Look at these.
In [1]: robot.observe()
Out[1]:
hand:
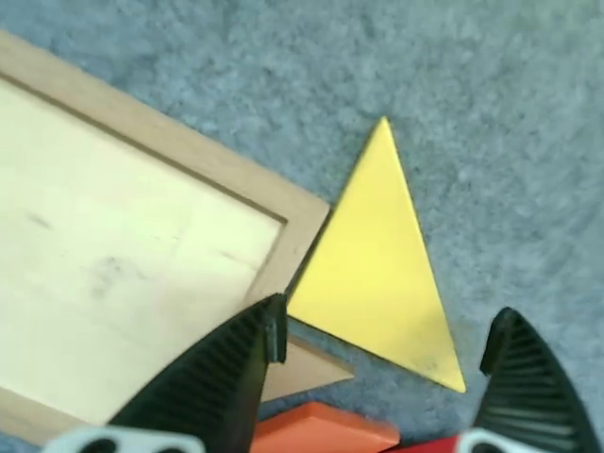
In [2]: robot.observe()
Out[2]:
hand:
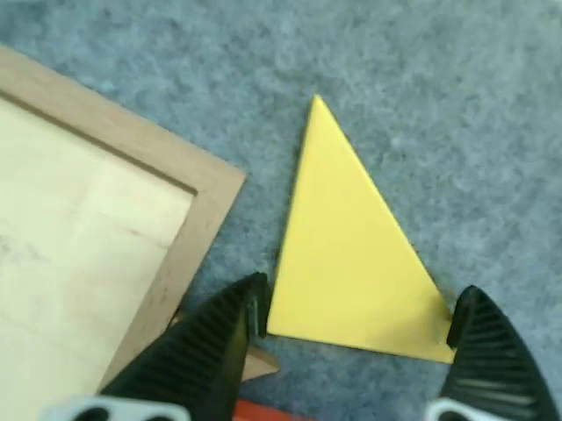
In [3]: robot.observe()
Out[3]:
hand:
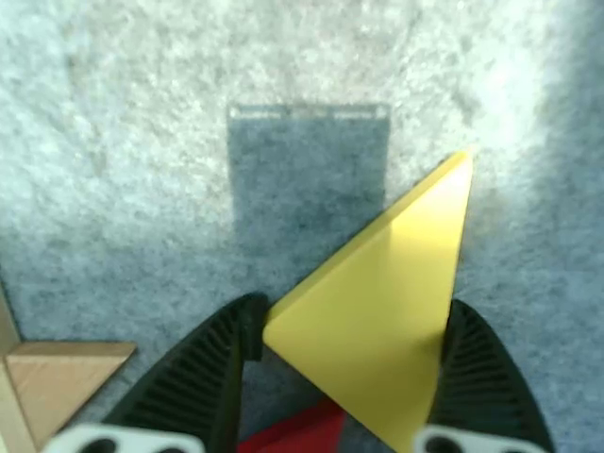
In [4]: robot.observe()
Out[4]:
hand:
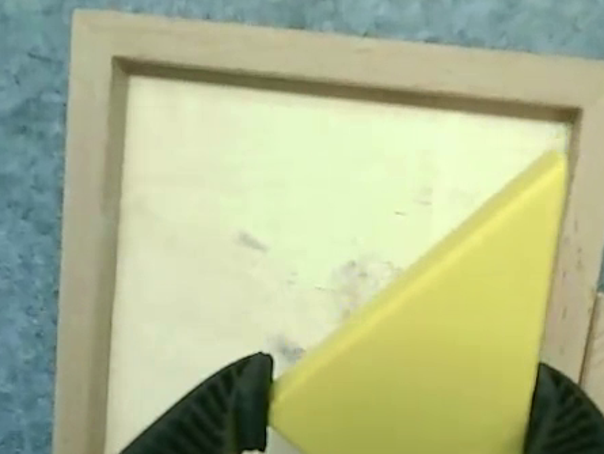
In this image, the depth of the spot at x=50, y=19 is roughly 0.154 meters.
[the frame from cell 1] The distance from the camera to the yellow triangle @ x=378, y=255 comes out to 0.133 meters.
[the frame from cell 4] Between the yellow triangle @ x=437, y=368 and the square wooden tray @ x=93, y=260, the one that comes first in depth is the yellow triangle.
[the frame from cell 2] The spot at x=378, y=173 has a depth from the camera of 0.116 meters.
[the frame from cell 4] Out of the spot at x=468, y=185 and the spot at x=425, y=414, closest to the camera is the spot at x=425, y=414.
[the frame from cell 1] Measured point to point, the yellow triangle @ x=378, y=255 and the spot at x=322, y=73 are 0.058 meters apart.
